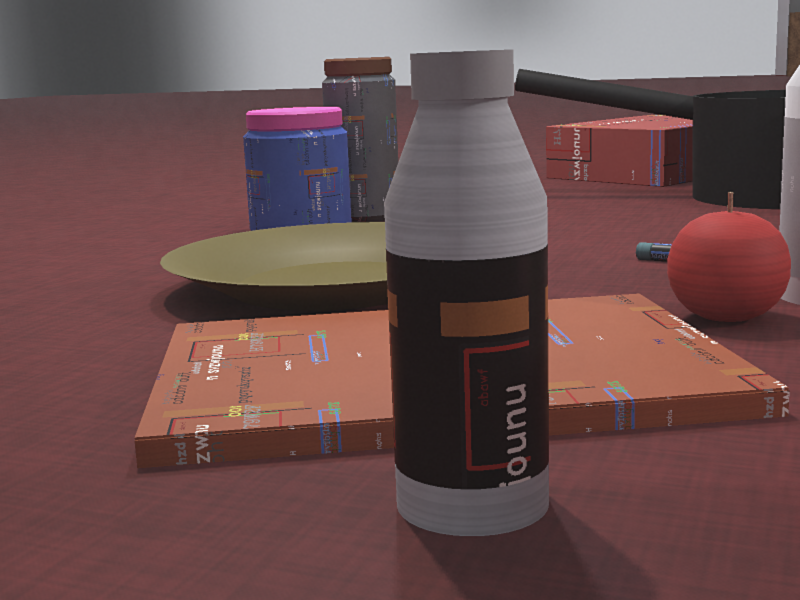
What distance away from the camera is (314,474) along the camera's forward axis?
36.0 centimetres

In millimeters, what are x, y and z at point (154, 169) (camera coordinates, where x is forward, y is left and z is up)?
(1470, 349, 185)

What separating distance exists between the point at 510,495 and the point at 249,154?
0.574 meters

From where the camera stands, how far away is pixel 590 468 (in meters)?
0.356

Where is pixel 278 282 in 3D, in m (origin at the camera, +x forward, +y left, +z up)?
(0.658, 0.077, 0.011)

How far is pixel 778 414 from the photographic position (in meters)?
0.397

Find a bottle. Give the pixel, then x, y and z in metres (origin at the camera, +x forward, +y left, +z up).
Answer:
[468, 304], at (0.293, -0.019, -0.001)

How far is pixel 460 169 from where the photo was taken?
0.946 ft

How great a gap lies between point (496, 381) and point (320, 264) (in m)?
0.424

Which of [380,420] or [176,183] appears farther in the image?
[176,183]

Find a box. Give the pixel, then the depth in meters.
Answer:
(622, 151), 1.100 meters

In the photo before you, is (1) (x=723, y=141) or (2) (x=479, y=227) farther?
(1) (x=723, y=141)

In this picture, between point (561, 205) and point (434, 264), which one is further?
point (561, 205)

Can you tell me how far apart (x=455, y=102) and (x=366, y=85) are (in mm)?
607

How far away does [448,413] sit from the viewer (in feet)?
0.988

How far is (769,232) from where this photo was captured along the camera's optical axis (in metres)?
0.515

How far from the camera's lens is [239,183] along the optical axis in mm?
1254

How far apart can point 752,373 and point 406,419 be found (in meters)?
0.173

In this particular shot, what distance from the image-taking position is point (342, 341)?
48.6 cm
